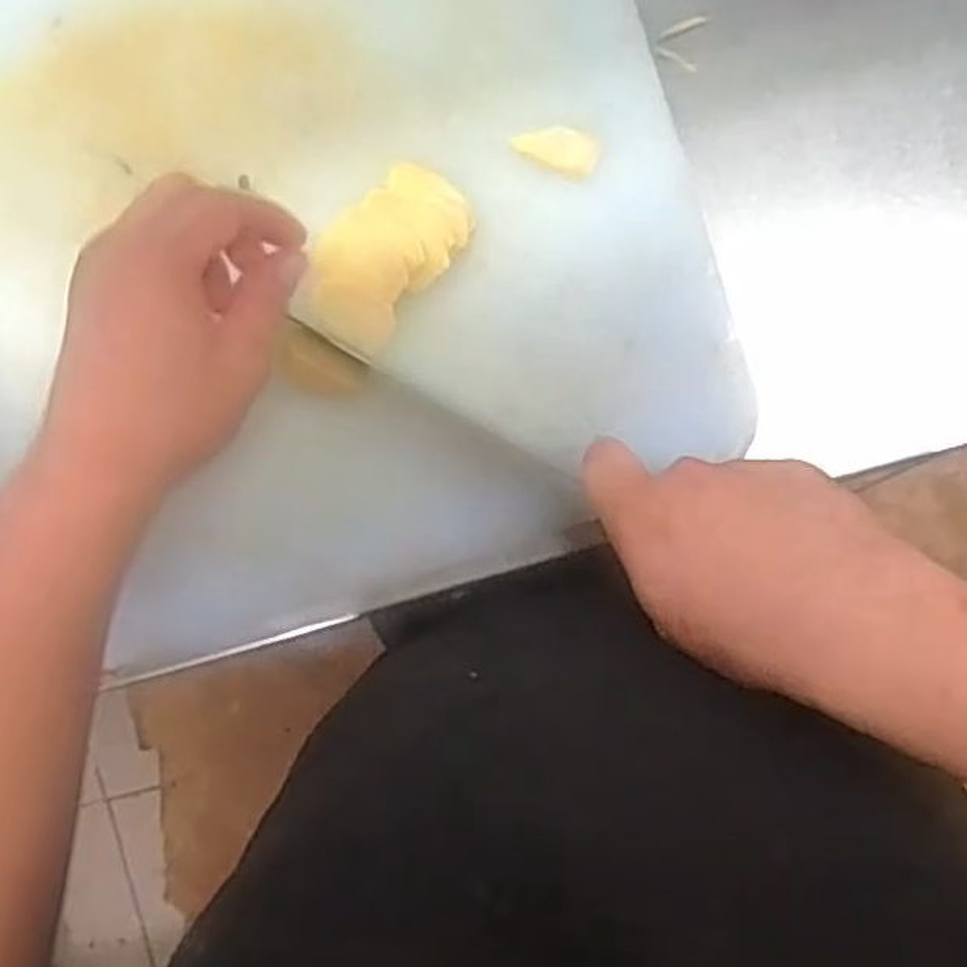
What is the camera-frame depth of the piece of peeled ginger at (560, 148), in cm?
43.7
